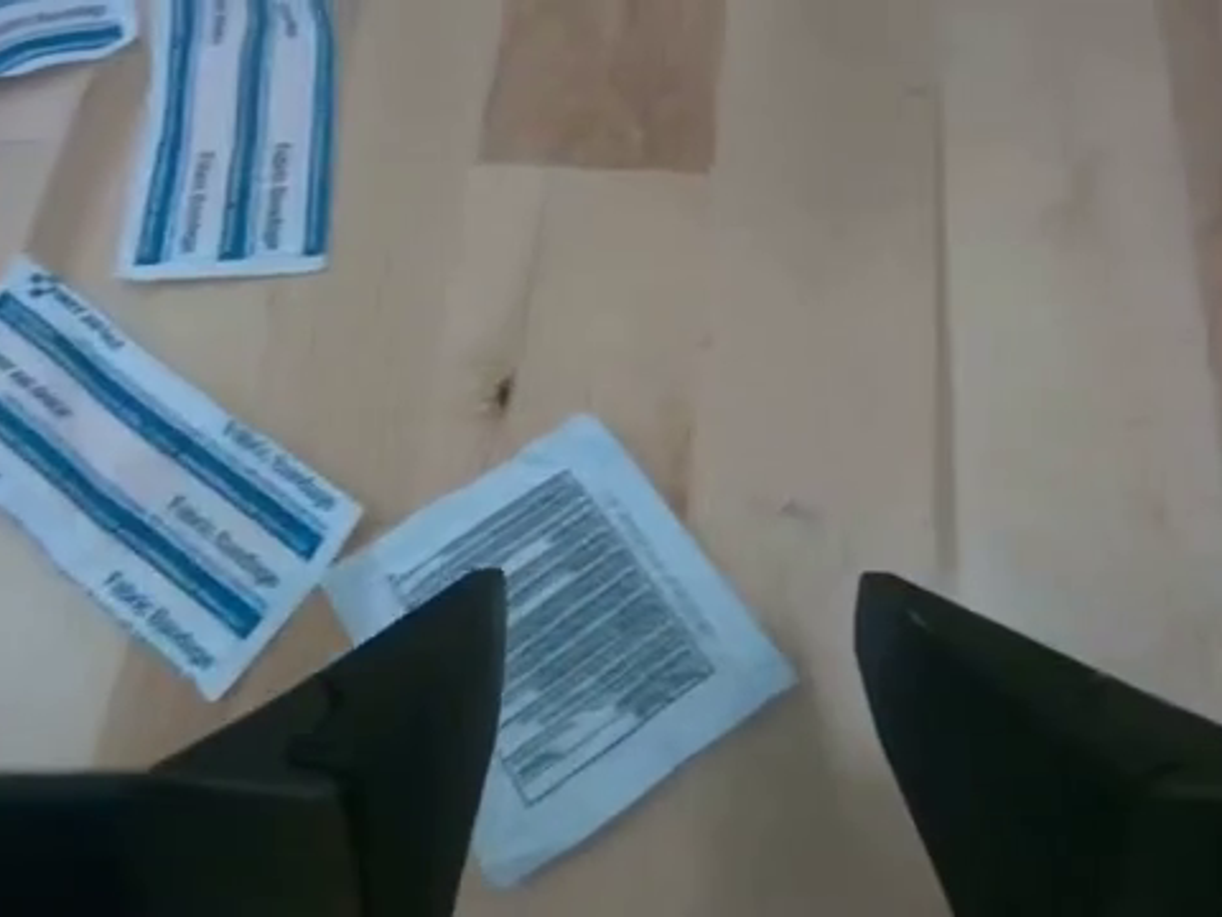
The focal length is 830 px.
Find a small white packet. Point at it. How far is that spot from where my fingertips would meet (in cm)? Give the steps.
Where the fingertips would meet: pixel (687, 602), depth ≈ 10.9 cm
Small white packet: pixel (182, 518), depth ≈ 13.5 cm
Ahead = object depth - fingertip depth = 13.5 - 10.9 = 2.6 cm
Right of the fingertips ≈ -8.0 cm
Down from the fingertips ≈ -0.9 cm
Straight-line distance = √(ahead² + right² + down²) = √(2.6² + (-8.0)² + (-0.9)²) = 8.5 cm
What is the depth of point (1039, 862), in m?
0.069
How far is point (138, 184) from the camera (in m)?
0.159
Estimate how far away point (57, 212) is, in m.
0.158
